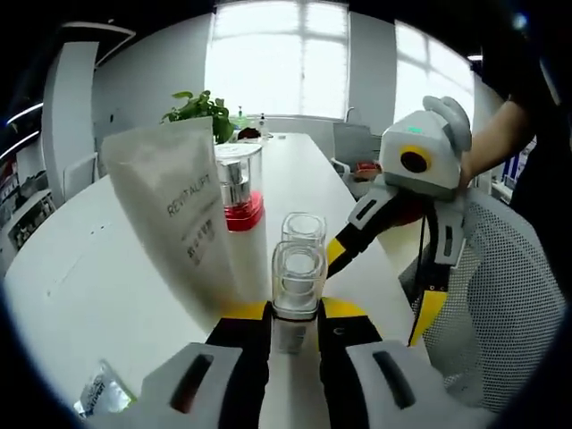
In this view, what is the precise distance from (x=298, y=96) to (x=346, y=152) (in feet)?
3.393

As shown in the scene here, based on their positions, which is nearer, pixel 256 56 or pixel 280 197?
pixel 280 197

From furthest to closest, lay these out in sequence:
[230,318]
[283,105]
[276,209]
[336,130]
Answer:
1. [283,105]
2. [336,130]
3. [276,209]
4. [230,318]

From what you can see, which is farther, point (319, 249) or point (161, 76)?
point (161, 76)

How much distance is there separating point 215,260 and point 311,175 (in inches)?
21.10

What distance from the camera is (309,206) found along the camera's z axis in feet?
1.334

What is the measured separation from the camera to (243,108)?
2037 mm

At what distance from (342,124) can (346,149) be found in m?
0.260

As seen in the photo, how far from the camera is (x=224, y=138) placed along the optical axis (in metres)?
0.863

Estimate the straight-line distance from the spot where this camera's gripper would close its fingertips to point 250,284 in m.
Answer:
0.037

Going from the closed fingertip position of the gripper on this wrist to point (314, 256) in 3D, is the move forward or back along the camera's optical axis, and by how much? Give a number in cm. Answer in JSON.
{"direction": "back", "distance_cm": 2.1}

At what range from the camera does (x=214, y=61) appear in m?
1.668

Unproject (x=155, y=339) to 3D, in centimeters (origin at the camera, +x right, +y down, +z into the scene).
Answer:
(-14.6, 13.6, 13.1)

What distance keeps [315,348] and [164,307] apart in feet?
0.585

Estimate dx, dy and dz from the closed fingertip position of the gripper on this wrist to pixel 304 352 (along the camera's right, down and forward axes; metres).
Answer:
(0.016, 0.084, 0.023)

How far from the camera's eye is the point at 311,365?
0.441ft

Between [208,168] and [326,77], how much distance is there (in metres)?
2.486

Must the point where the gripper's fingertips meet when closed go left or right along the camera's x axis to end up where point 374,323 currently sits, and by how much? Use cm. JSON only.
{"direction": "right", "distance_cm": 9.7}

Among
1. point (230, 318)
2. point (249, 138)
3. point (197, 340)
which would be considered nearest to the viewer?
point (230, 318)

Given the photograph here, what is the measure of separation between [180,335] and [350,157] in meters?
1.744

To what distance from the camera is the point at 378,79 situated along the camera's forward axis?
178.0cm

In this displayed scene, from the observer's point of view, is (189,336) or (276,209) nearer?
(189,336)

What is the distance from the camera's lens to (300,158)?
792mm

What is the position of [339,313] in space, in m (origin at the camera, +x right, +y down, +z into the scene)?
(0.025, 0.052, 0.086)

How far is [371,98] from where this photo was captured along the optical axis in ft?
6.317

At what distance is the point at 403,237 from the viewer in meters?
1.607

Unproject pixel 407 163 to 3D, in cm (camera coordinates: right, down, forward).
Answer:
(9.4, -4.1, 12.7)
